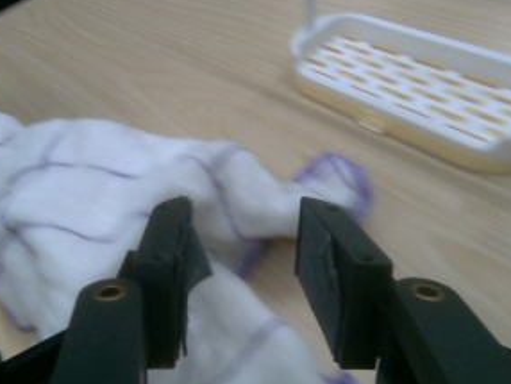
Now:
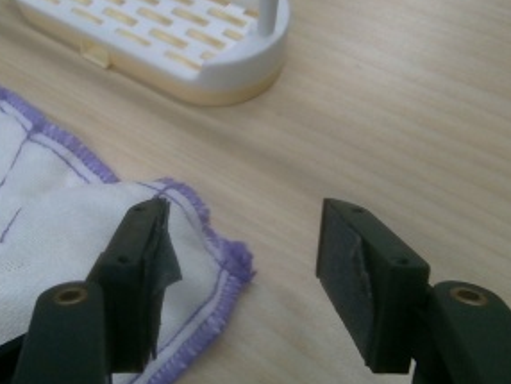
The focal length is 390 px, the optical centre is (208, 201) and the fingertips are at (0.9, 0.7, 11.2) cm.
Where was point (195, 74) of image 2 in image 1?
[486, 145]
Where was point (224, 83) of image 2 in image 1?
out of view
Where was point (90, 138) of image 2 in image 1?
[375, 189]
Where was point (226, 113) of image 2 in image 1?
[507, 180]
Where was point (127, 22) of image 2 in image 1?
[403, 98]
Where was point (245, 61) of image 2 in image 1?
out of view
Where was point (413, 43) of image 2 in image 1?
out of view
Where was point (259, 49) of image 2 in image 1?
out of view
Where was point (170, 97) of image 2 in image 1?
[447, 162]
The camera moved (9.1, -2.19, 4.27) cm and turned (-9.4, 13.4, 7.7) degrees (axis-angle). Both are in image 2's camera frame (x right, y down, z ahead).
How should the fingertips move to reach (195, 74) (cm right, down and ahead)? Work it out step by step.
In image 1: (486, 145)
Lens distortion: small
Without the rotation = (486, 145) rotated by (9.4, -13.4, -7.7) degrees = (362, 60)
Disparity in x = 362 - 195 = 167 px
Pixels from centre = 362 - 208 = 154 px
Depth = (focal length * move right - pixels from centre * move ahead) / disparity = (390 * 9.1 - 154 * 4.27) / 167 = (3549 - 657.58) / 167 = 2891.42 / 167 = 17.3 cm
Right of the camera = (x - centre x) * depth / focal length = (195 - 208) * 17.3 / 390 = -0.6 cm
Down from the camera = (y - centre y) * depth / focal length = (74 - 201) * 17.3 / 390 = -5.6 cm
Offset = (right, down, depth) - fingertips = (-0.6, -5.6, 17.3) - (0.9, 0.7, 11.2) = (-1.5, -6.3, 6.1) cm
If I closed now, would that point be between the fingertips? no
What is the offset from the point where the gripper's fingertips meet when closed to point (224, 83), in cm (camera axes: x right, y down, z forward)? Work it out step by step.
In image 1: out of view, so can't triangulate
Depth: about 16.8 cm
Right of the camera = (x - centre x) * depth / focal length = (224 - 208) * 16.8 / 390 = 0.7 cm
Down from the camera = (y - centre y) * depth / focal length = (83 - 201) * 16.8 / 390 = -5.1 cm
Offset = (right, down, depth) - fingertips = (0.7, -5.1, 16.8) - (0.9, 0.7, 11.2) = (-0.2, -5.8, 5.6) cm
If I closed now, would that point be between the fingertips? no
